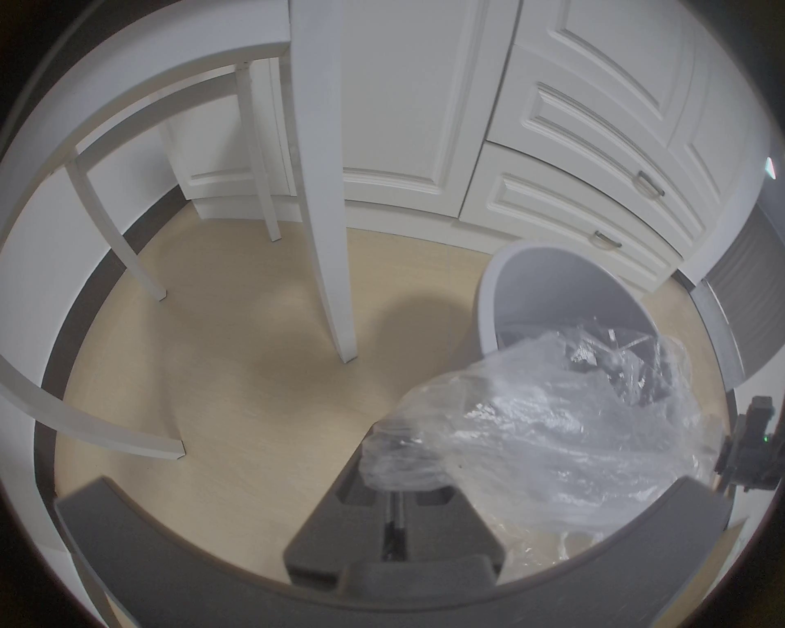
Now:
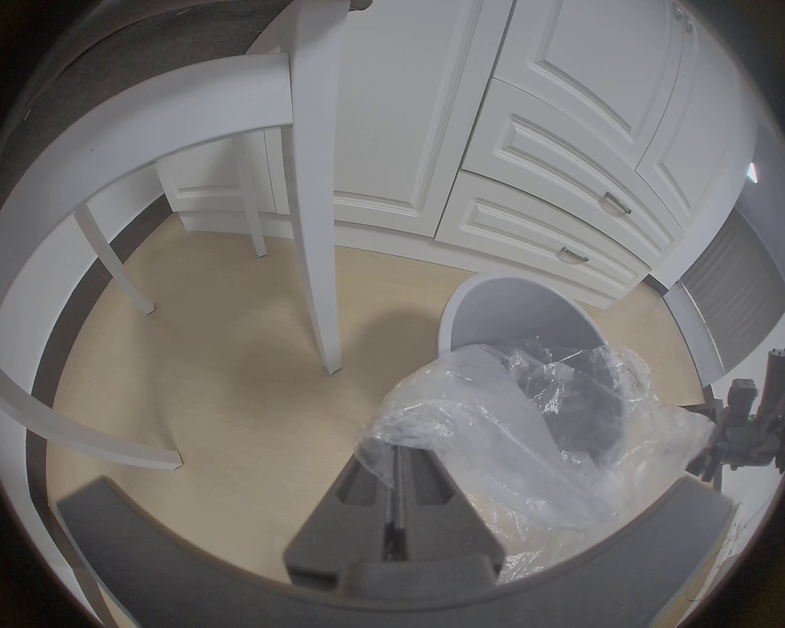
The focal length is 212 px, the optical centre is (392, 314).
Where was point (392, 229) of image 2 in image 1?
[413, 209]
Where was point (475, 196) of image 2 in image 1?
[502, 171]
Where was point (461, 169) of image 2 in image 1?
[487, 141]
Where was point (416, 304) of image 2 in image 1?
[439, 289]
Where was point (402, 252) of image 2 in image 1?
[423, 235]
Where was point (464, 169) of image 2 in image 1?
[489, 140]
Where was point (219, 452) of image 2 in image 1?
[223, 443]
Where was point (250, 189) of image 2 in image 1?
[261, 170]
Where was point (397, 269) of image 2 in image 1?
[418, 252]
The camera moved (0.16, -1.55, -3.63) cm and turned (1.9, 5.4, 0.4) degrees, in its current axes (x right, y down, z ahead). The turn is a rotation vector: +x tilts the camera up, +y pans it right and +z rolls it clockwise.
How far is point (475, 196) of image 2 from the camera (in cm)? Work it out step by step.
Match in image 1: (502, 171)
Lens distortion: too large to triangulate
Depth: about 39.7 cm
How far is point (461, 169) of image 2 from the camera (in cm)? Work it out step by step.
Match in image 1: (487, 141)
Lens distortion: too large to triangulate
Depth: about 35.6 cm
